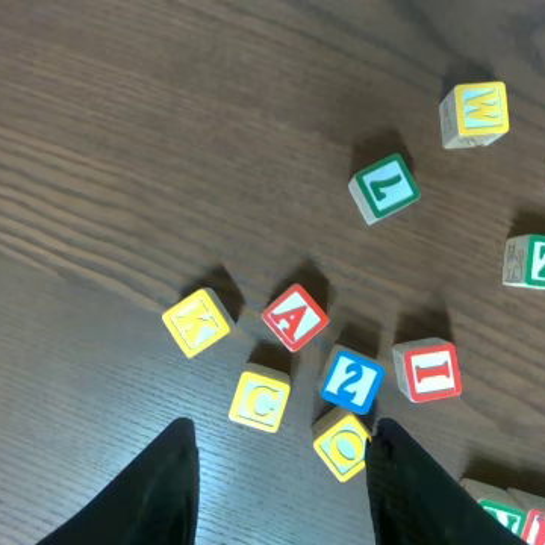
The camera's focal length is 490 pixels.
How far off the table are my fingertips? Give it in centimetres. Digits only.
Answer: 22.0
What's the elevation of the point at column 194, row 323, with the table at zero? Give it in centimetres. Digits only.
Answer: 3.1
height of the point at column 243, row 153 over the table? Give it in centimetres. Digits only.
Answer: 0.0
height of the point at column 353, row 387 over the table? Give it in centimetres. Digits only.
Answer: 3.0
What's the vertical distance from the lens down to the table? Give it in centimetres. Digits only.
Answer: 31.6
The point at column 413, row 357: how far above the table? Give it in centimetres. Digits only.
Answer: 3.0
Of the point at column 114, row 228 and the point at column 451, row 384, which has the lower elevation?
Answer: point at column 114, row 228
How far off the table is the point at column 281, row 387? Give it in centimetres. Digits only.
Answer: 3.0
